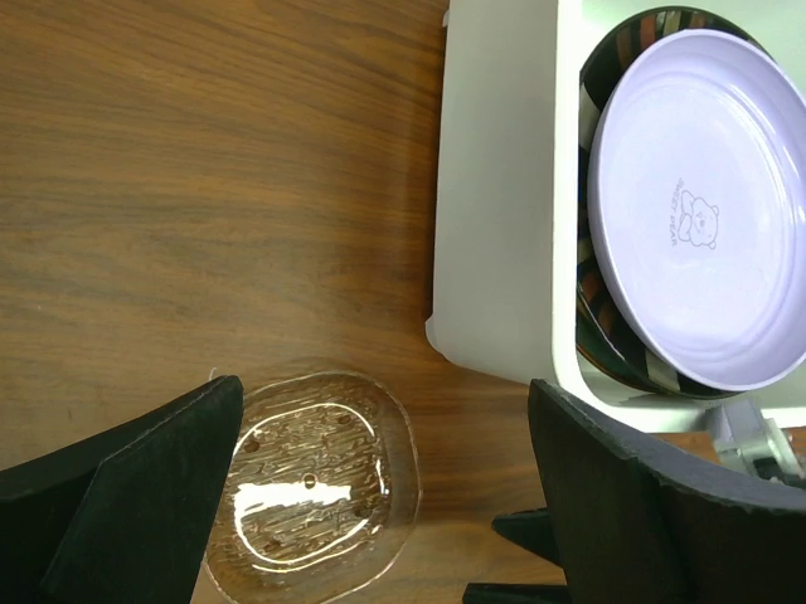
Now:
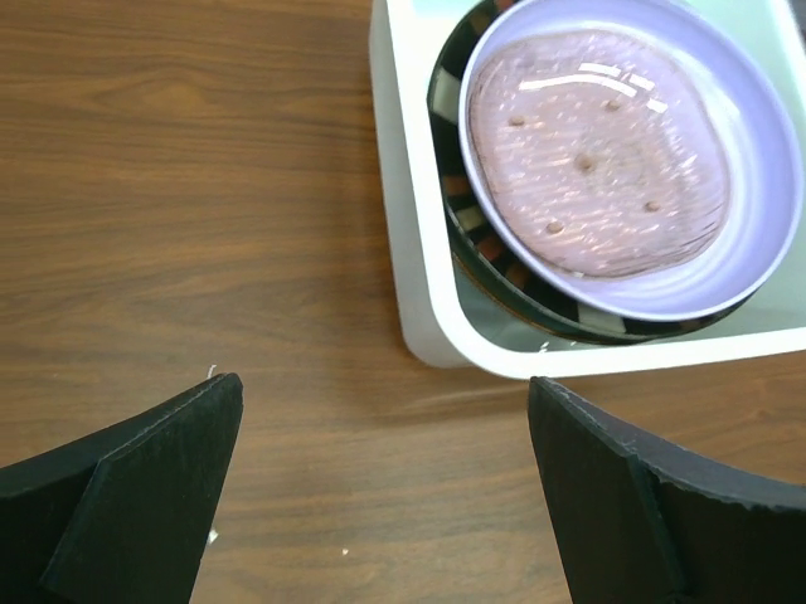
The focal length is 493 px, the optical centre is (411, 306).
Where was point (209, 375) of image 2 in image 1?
[222, 334]
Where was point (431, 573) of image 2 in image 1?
[409, 557]
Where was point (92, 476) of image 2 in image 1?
on the gripper
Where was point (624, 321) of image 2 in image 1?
[678, 377]
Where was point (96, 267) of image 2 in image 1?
[103, 183]
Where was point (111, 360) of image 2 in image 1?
[111, 299]
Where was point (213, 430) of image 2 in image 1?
on the gripper
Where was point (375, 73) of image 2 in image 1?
[463, 41]
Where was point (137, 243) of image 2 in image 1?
[157, 164]
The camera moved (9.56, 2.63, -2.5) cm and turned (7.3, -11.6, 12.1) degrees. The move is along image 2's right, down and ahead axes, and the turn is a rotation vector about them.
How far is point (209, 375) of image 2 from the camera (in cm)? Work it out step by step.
Same point in image 1: (222, 334)
Lens distortion: small
With the camera's turn undone = (222, 334) rotated by (-7.3, 11.6, -12.1) degrees = (343, 422)
Shift in x = 343 − 209 = 134 px
Pixels from centre = 343 − 411 = -68 px
Depth = (focal length × move right − pixels from centre × move ahead) ÷ shift = (493 × 9.56 − (-68) × (-2.5)) ÷ 134 = (4713.08 − 170) ÷ 134 = 4543.08 ÷ 134 = 33.9 cm
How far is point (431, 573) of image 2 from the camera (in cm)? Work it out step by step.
Same point in image 1: (409, 557)
Lens distortion: small
With the camera's turn undone = (409, 557) rotated by (-7.3, 11.6, -12.1) degrees = (580, 635)
Shift in x = 580 − 431 = 149 px
Pixels from centre = 580 − 411 = 169 px
Depth = (focal length × move right − pixels from centre × move ahead) ÷ shift = (493 × 9.56 − 169 × (-2.5)) ÷ 149 = (4713.08 − (-422.5)) ÷ 149 = 5135.58 ÷ 149 = 34.5 cm
